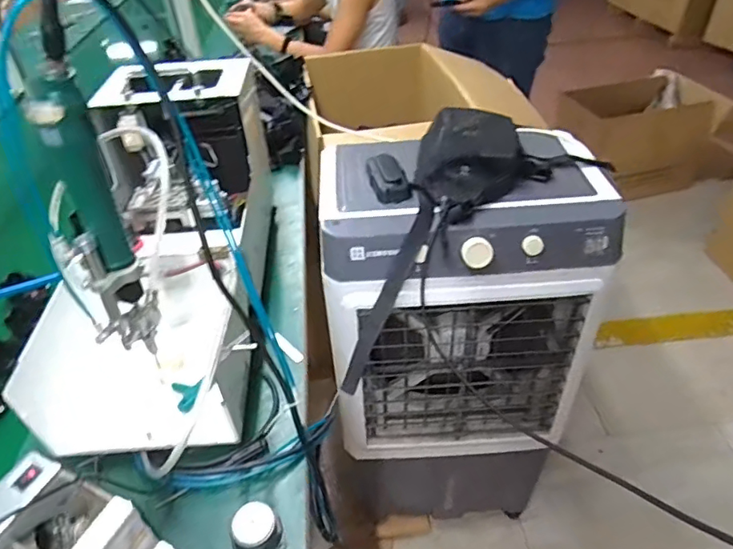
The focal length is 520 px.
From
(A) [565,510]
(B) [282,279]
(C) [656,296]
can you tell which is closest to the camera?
(B) [282,279]

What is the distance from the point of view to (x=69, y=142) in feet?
1.328

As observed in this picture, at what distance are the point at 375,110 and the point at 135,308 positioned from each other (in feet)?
3.674

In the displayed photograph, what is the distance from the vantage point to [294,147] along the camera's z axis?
1081 mm

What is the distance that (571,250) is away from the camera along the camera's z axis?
27.74 inches

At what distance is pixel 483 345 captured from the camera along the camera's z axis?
87.0cm

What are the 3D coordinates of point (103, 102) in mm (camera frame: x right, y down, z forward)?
(-363, -239, 706)

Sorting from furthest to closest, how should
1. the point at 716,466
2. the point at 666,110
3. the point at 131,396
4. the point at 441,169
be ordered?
the point at 666,110 > the point at 716,466 > the point at 441,169 > the point at 131,396

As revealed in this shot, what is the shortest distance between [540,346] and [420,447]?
0.291 metres

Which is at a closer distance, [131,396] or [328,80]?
[131,396]

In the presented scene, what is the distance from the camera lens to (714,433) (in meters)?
1.349

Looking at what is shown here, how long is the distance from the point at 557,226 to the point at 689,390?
1.026m

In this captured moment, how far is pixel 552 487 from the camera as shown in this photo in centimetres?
117.8

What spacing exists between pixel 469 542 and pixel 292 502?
2.640ft

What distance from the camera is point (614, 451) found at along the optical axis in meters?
1.301

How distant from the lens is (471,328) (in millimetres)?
818

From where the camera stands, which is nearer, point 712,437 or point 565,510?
point 565,510

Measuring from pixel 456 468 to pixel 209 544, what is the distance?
782 millimetres

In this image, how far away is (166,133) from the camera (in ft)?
2.529

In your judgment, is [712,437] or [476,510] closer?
[476,510]

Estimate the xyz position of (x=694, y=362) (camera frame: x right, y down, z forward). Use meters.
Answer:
(0.906, 0.244, 1.476)

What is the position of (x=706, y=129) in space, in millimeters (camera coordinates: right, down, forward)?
(1259, -540, 1980)

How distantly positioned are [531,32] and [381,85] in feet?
1.637
